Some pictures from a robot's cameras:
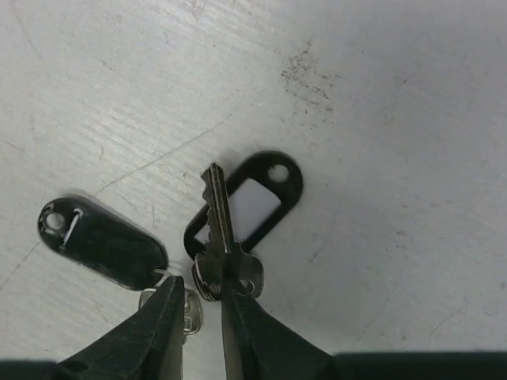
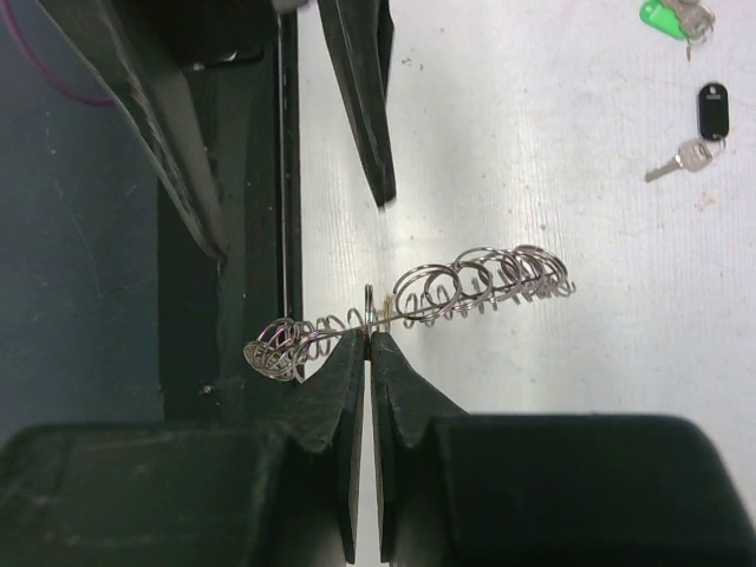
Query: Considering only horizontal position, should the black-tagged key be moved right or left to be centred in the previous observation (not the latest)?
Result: right
